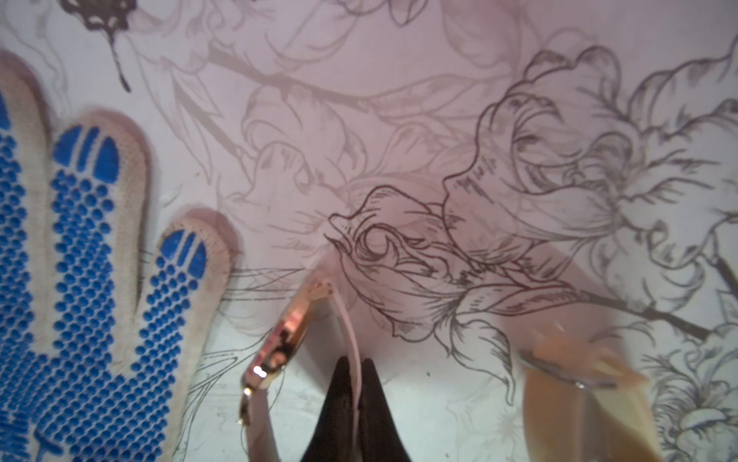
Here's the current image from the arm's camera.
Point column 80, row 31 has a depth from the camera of 7.4 cm.
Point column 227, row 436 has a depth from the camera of 10.6 cm.
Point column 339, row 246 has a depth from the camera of 8.6 cm.
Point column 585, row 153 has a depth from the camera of 7.7 cm.
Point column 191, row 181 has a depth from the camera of 8.2 cm.
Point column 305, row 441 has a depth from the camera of 10.5 cm.
